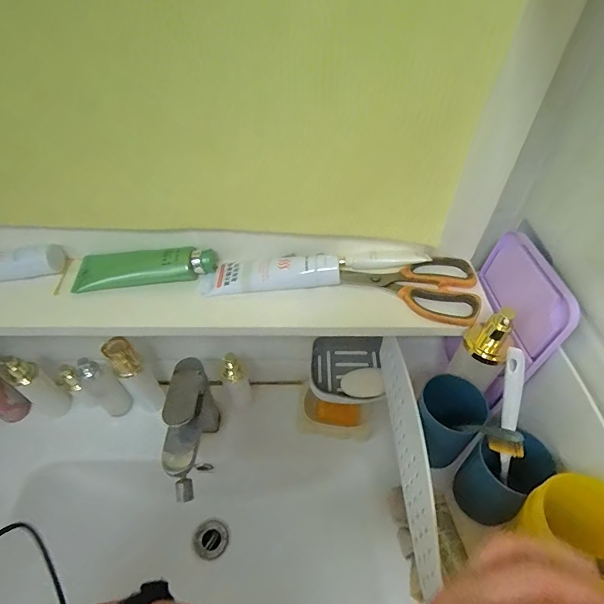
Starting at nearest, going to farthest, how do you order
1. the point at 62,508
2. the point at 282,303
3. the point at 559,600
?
the point at 559,600 → the point at 282,303 → the point at 62,508

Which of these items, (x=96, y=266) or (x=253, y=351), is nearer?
(x=96, y=266)

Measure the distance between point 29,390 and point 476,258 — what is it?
70.9 cm

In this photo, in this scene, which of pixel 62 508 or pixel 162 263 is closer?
pixel 162 263

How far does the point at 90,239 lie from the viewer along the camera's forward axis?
1.456ft

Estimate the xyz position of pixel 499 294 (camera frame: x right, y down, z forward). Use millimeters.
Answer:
(220, -9, 432)

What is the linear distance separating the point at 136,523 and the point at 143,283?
0.476m

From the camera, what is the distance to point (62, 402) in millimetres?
675

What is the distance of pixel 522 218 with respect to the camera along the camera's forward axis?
0.440 metres

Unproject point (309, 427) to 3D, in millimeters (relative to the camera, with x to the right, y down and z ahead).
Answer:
(13, 210, 651)

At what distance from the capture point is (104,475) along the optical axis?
65.3 centimetres

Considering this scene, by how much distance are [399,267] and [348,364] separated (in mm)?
203

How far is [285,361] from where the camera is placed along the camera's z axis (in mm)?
686

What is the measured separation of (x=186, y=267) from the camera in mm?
431

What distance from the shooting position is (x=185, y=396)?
51.8 centimetres

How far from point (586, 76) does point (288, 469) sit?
70.2 centimetres

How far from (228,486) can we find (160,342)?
0.309m

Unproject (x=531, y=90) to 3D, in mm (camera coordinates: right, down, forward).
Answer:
(198, -182, 335)

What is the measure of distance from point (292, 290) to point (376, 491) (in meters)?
0.501

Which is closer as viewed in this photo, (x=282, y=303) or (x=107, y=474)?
(x=282, y=303)

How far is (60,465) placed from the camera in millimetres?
630

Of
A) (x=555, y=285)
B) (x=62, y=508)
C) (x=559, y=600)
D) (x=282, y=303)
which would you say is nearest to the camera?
(x=559, y=600)

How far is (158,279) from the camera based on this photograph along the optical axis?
43.9 cm
